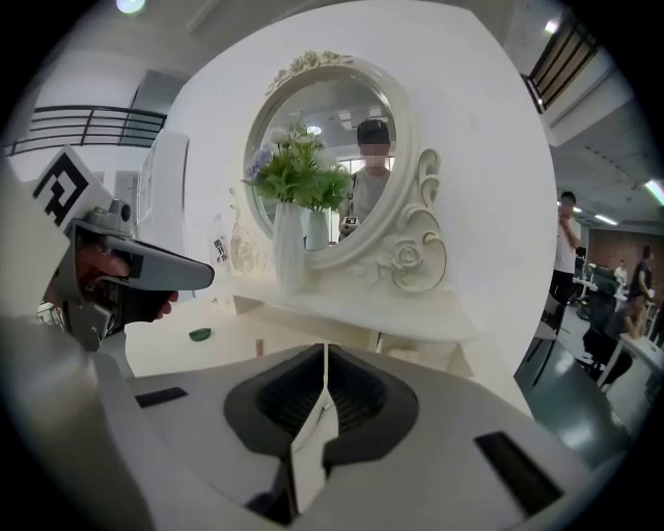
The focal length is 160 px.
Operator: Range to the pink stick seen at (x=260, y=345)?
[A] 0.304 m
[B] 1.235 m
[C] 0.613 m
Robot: A
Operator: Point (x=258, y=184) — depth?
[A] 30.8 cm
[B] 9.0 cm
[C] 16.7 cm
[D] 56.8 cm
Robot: A
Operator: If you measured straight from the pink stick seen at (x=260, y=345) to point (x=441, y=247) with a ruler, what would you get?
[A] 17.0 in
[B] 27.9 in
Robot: A
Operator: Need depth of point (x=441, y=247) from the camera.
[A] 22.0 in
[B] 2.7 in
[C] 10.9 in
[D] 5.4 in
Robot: C
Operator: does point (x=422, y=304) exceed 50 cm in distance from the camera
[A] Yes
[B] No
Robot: B
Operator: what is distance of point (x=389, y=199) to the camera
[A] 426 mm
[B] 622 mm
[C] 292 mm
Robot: C
